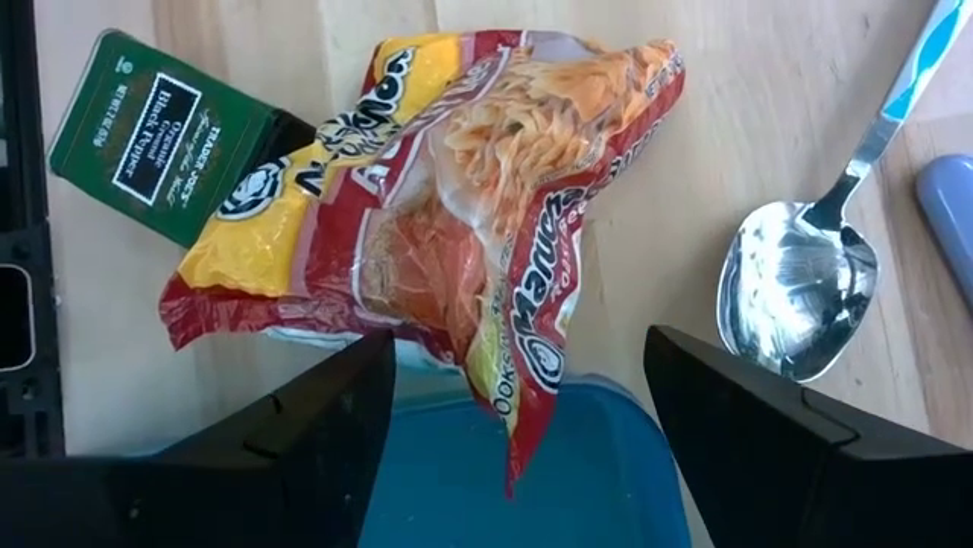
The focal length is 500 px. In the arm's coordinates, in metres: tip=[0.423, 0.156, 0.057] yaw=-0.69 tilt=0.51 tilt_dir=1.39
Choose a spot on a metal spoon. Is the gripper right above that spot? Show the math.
Metal spoon: at (798, 276)
Spot straight below the gripper: (532, 355)
Gap right in the picture ≈ 0.069 m
Gap up in the picture ≈ 0.020 m
Picture right, in the arm's axes = (cos(yaw), sin(yaw)) = (cos(-0.69), sin(-0.69)) = (0.771, -0.637)
Picture up, in the arm's axes = (-sin(yaw), cos(yaw)) = (0.637, 0.771)
Move = gap right × picture right + gap up × picture up = 0.069 × (0.771, -0.637) + 0.020 × (0.637, 0.771) = (0.066, -0.029) m
New position = tip + move = (0.423, 0.156) + (0.066, -0.029) = (0.489, 0.127) m
Length of the move = √(0.066² + (-0.029)²) = 0.072 m
Lined up (within 0.02 m)? 0.072 ≥ 0.02, so no
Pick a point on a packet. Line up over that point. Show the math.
Packet: at (403, 230)
Spot straight below the gripper: (532, 355)
Gap right in the picture ≈ -0.023 m
Gap up in the picture ≈ 0.026 m
Picture right, in the arm's axes = (cos(yaw), sin(yaw)) = (cos(-0.69), sin(-0.69)) = (0.771, -0.637)
Picture up, in the arm's axes = (-sin(yaw), cos(yaw)) = (0.637, 0.771)
Move = gap right × picture right + gap up × picture up = -0.023 × (0.771, -0.637) + 0.026 × (0.637, 0.771) = (-0.001, 0.035) m
New position = tip + move = (0.423, 0.156) + (-0.001, 0.035) = (0.422, 0.191) m
Length of the move = √((-0.001)² + 0.035²) = 0.035 m
Lined up to begin with (within 0.02 m)? 0.035 ≥ 0.02, so no
